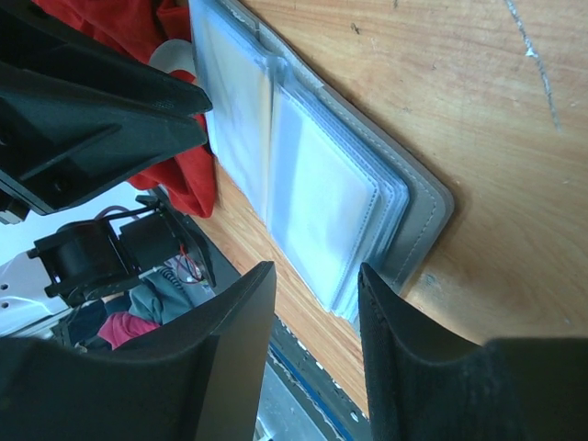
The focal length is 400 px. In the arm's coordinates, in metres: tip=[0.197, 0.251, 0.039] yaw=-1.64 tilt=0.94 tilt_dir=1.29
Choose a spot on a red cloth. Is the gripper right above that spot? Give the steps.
Red cloth: at (119, 22)
Going straight down, the gripper lands at: (338, 256)
Gap right in the picture ~ -0.168 m
Gap up in the picture ~ 0.056 m
Picture right, in the arm's axes = (cos(yaw), sin(yaw)) = (cos(-1.64), sin(-1.64)) = (-0.069, -0.998)
Picture up, in the arm's axes = (-sin(yaw), cos(yaw)) = (0.998, -0.069)
Move = gap right * picture right + gap up * picture up = -0.168 * (-0.069, -0.998) + 0.056 * (0.998, -0.069) = (0.067, 0.164) m
Goal = tip + move = (0.197, 0.251) + (0.067, 0.164) = (0.264, 0.415) m
Length of the move = sqrt(0.067**2 + 0.164**2) = 0.177 m
Lined up (within 0.02 m)? 0.177 >= 0.02, so no
